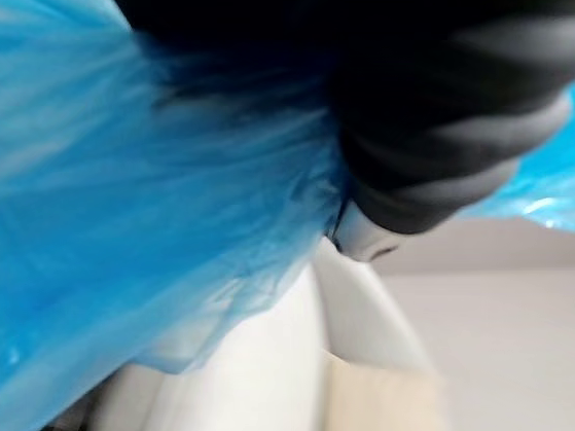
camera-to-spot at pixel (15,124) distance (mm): 73
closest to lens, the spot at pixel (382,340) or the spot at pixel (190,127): spot at pixel (190,127)
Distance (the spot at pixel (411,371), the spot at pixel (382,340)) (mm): 109
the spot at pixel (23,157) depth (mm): 73
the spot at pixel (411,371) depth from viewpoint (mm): 815
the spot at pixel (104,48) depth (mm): 72
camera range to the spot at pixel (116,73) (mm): 72
